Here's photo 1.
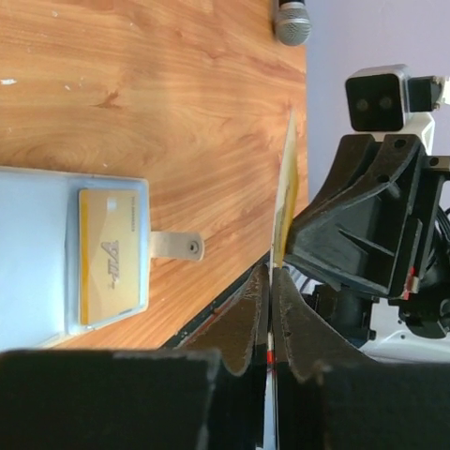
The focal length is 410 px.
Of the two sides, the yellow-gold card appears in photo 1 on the left.
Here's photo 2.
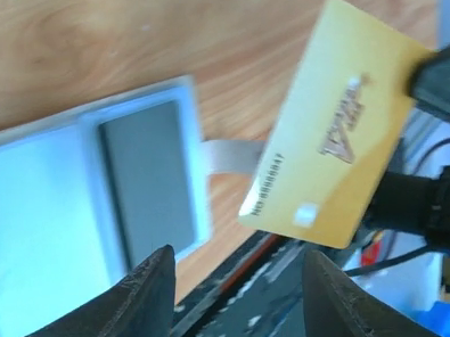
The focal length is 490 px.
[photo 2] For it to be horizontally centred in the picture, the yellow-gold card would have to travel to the left.
